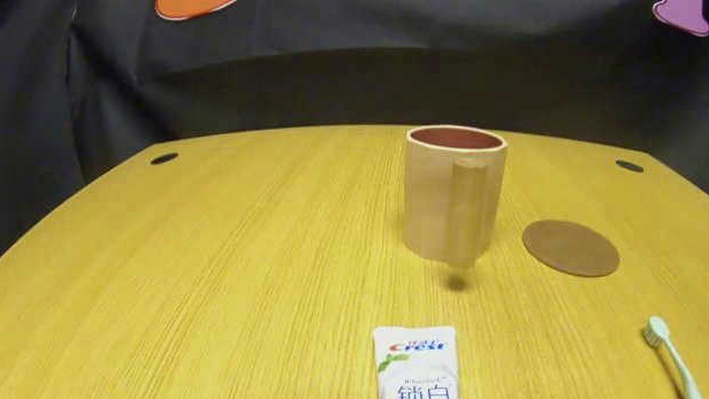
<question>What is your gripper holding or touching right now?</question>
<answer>Nothing that can be seen.</answer>
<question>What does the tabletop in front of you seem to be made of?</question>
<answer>It seems to be made of wood or a wood-grain laminate.</answer>
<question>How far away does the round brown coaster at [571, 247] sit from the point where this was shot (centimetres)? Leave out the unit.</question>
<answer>29.8</answer>
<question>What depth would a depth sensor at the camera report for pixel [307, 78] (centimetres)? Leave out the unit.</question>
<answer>78.8</answer>
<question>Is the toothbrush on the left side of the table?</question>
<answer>No, it's on the right.</answer>
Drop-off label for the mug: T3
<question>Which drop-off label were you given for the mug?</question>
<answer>The drop-off label for the mug is T3.</answer>
